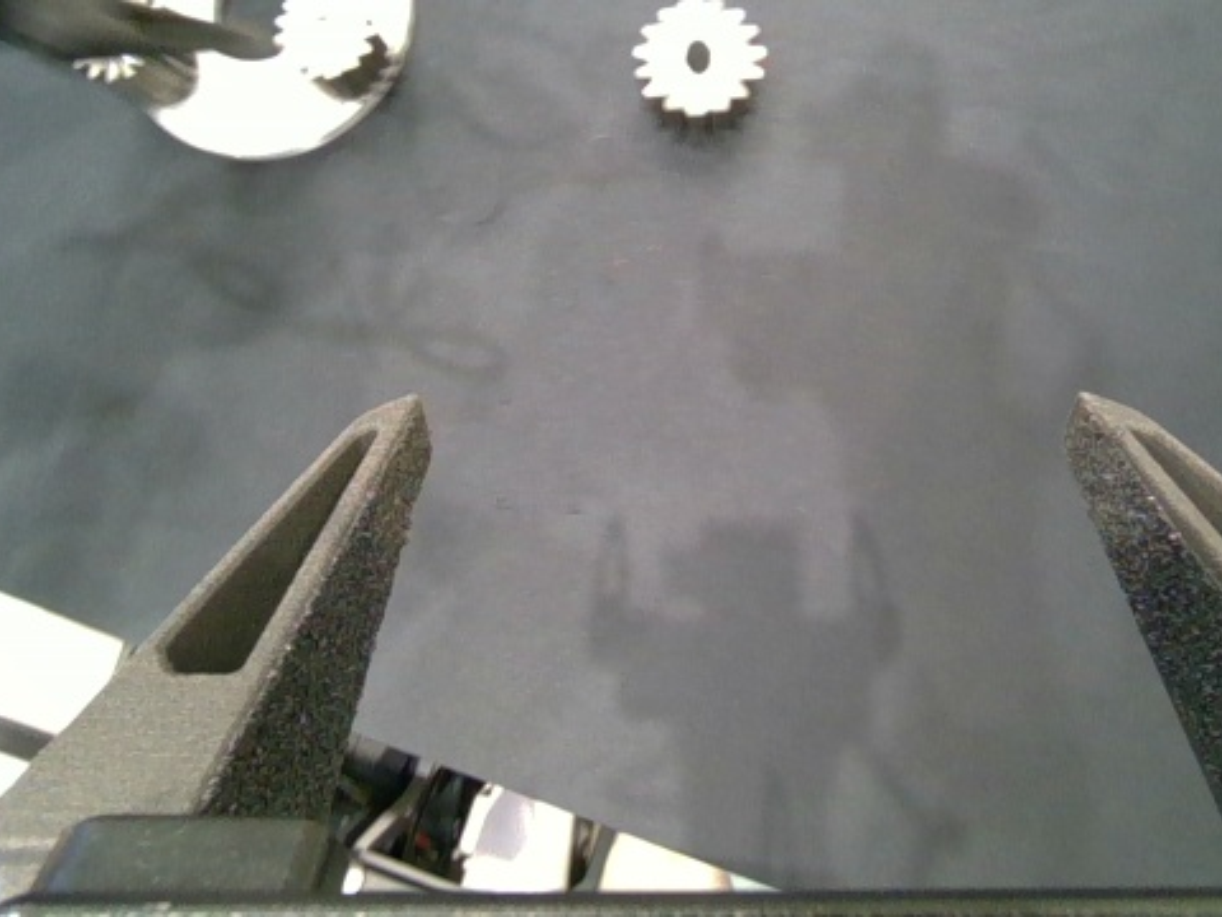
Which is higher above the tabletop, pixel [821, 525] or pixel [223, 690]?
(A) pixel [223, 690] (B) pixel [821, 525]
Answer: A
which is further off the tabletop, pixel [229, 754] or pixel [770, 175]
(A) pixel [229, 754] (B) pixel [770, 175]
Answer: A
